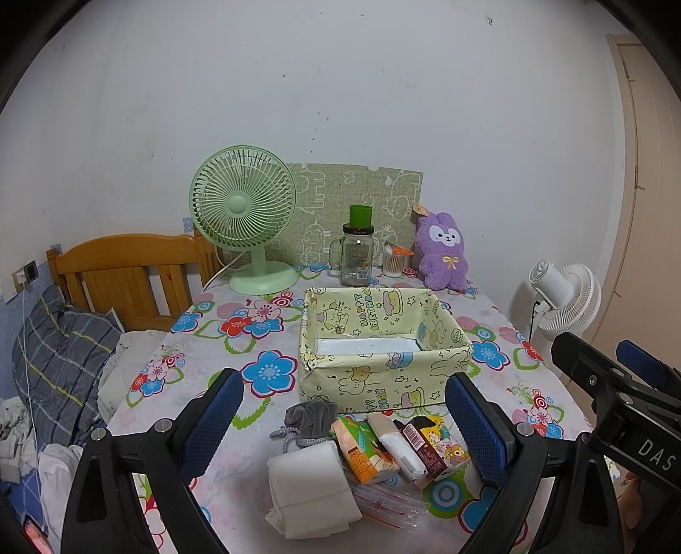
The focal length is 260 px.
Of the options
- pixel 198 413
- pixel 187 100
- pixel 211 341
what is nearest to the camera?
pixel 198 413

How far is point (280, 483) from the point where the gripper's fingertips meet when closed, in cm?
15.5

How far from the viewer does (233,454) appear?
23.4cm

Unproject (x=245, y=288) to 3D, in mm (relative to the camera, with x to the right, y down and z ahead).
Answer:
(-222, -22, 568)

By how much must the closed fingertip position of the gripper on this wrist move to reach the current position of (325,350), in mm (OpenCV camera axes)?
(-26, 45, 263)

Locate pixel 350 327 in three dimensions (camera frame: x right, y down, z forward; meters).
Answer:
(0.011, 0.046, 0.404)

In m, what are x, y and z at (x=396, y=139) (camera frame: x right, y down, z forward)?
(0.138, -0.413, 0.588)

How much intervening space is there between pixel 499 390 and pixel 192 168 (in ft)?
2.810

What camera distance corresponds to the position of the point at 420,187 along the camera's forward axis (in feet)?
2.141

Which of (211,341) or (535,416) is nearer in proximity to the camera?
(535,416)

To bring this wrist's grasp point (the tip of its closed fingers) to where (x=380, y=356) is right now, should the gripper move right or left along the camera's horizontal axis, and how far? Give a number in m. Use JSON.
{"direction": "right", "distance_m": 0.037}

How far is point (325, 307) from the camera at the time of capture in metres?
0.388

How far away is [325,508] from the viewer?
6.61 inches

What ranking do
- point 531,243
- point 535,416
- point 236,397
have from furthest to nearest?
point 531,243
point 535,416
point 236,397

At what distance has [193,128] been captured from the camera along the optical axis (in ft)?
1.706

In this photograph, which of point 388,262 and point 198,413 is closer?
point 198,413

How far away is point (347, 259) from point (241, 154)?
12.62 inches

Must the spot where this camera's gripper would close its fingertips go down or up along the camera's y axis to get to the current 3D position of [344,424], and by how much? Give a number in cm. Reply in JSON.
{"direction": "down", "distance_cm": 8.7}

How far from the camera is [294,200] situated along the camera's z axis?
47.3 cm

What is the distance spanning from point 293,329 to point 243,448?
242mm

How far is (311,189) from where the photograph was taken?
0.643m

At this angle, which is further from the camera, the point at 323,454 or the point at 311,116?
the point at 311,116

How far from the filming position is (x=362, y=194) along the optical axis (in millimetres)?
656

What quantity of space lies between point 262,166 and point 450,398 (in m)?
0.458

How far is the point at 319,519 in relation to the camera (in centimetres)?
15.9

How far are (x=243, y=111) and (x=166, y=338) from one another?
0.578m

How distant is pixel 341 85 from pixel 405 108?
17.6 centimetres
